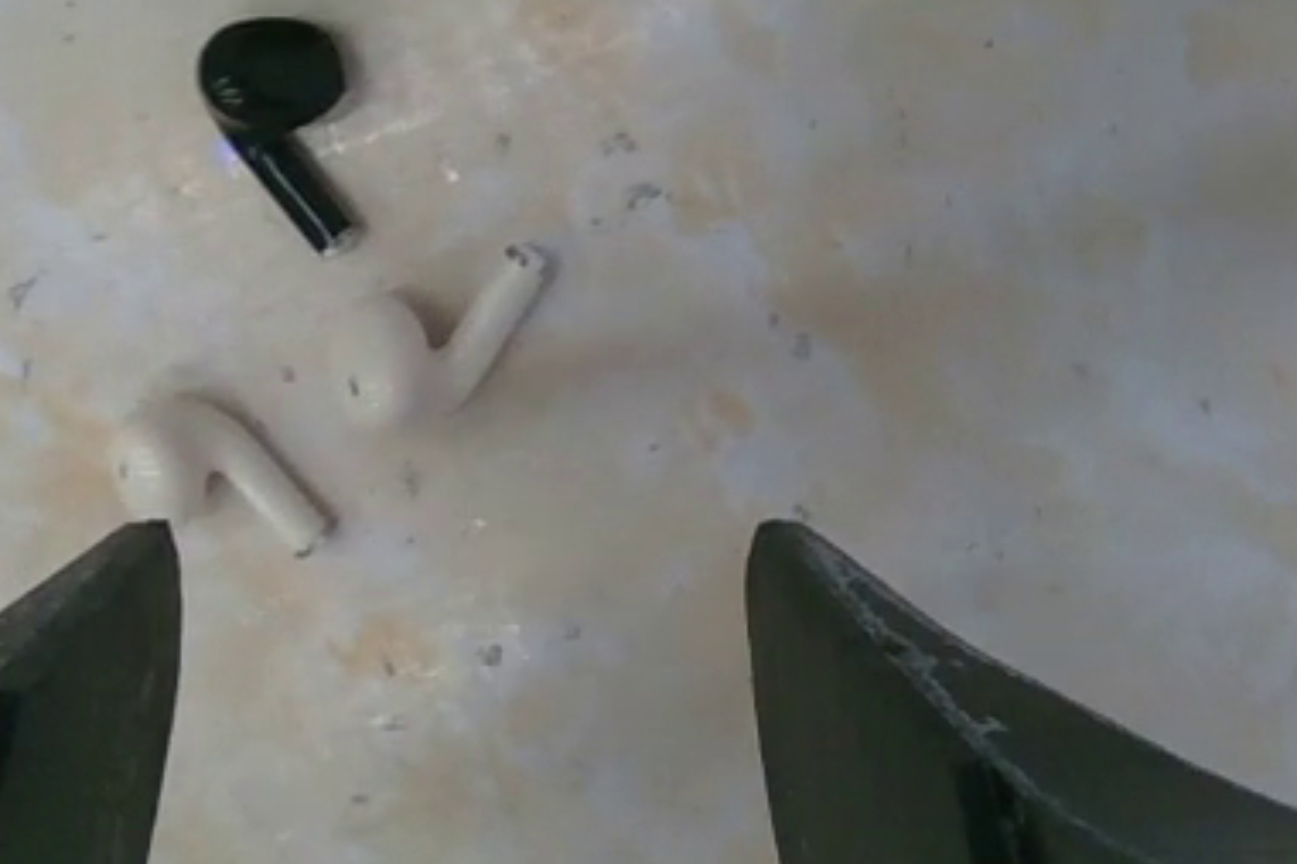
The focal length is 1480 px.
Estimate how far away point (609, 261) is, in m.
0.192
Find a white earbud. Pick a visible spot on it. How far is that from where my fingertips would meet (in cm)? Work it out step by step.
Where the fingertips would meet: pixel (463, 553), depth ≈ 14.9 cm
White earbud: pixel (186, 449), depth ≈ 20.2 cm
Forward = object depth - fingertip depth = 20.2 - 14.9 = 5.3 cm
Right of the fingertips ≈ -3.9 cm
Down from the fingertips ≈ -0.7 cm
Distance = √(forward² + right² + down²) = √(5.3² + (-3.9)² + (-0.7)²) = 6.6 cm
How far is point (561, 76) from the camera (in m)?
0.189
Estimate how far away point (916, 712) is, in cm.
9.4
